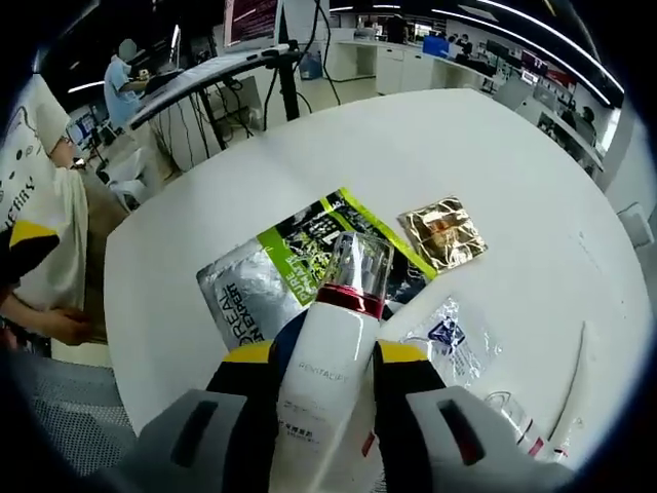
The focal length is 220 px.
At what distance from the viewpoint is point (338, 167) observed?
0.237 m

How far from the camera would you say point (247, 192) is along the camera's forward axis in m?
0.225

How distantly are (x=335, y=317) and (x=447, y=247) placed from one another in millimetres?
123

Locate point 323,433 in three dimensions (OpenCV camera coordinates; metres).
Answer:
(-0.001, 0.085, 0.072)

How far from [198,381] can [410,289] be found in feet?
0.580

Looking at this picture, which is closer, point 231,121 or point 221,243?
point 221,243

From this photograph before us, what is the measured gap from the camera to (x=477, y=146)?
0.269m

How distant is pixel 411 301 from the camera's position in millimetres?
148

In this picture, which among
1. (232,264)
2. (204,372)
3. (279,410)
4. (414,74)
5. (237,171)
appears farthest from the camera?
(414,74)

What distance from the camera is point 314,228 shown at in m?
0.183

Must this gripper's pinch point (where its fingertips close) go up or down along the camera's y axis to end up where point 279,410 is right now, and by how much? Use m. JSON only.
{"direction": "down", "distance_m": 0.022}

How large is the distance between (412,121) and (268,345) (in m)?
0.384

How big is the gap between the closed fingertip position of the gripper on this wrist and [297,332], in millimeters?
31

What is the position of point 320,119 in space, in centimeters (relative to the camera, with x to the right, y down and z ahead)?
(-0.7, -21.4, 31.8)

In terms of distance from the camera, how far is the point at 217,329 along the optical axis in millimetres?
144

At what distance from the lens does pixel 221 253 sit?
0.597ft

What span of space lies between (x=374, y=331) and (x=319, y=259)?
0.250 feet

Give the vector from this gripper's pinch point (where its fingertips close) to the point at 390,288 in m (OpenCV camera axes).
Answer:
(0.037, -0.026, 0.024)

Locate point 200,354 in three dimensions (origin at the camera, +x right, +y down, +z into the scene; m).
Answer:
(-0.096, 0.083, 0.133)

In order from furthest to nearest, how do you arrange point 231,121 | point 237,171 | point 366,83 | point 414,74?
1. point 366,83
2. point 231,121
3. point 414,74
4. point 237,171

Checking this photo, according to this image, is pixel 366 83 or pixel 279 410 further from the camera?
pixel 366 83

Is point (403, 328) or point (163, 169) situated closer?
point (403, 328)

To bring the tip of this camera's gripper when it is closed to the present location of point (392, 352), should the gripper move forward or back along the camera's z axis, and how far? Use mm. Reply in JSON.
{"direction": "back", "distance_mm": 38}

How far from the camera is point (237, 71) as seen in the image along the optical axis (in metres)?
0.224

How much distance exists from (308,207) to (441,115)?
36.7 centimetres

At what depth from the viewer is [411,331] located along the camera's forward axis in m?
0.136

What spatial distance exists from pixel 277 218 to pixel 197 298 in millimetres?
104
